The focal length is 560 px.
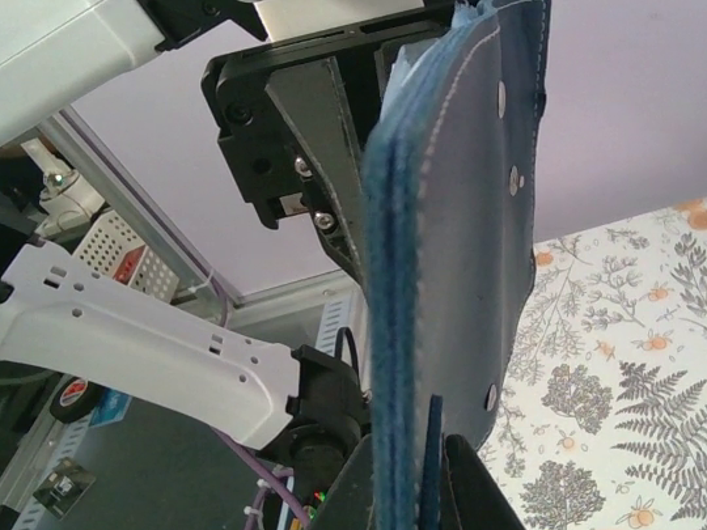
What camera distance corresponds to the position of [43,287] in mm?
343

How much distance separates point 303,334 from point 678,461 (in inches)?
17.42

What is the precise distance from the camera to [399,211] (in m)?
0.057

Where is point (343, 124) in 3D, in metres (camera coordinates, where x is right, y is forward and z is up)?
(-0.002, 0.150, 0.037)

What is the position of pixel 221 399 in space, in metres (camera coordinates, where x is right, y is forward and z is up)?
(-0.087, 0.390, -0.091)

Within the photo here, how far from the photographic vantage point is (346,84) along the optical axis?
16.6 centimetres

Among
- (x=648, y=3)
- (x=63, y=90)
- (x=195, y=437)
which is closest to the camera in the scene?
(x=63, y=90)

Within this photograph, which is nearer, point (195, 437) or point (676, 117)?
point (676, 117)

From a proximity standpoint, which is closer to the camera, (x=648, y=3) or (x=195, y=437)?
(x=648, y=3)

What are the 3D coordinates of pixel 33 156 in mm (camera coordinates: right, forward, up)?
(-691, 1291, 236)

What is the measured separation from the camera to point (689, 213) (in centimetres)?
55.2

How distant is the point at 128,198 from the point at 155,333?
14.79 inches

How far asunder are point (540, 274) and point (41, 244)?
0.457m

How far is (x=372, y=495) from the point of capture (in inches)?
2.72

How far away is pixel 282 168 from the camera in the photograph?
19.3cm

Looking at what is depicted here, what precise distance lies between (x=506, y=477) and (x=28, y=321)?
36.1 cm

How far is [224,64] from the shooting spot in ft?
0.586

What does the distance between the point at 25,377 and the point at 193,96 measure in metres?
1.512

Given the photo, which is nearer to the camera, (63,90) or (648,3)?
(63,90)

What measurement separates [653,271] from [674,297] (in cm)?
4.0

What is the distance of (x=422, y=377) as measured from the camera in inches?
2.65

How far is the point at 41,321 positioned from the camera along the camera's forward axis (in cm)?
34.2

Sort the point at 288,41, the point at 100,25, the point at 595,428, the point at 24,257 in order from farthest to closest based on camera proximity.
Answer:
the point at 595,428
the point at 24,257
the point at 100,25
the point at 288,41
